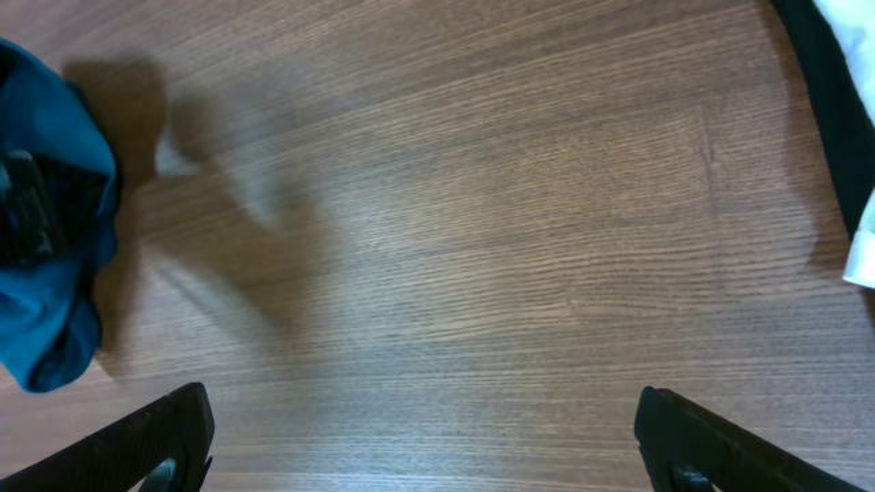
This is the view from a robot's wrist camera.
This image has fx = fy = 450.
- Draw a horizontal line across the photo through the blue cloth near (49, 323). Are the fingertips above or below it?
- The fingertips appear below the blue cloth near (49, 323) in the photo.
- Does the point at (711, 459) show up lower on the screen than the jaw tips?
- Yes.
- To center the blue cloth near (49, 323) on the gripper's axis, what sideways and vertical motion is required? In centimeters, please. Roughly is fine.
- Move 27cm left and 11cm down.
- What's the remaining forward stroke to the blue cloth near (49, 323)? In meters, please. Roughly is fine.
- 0.19m.
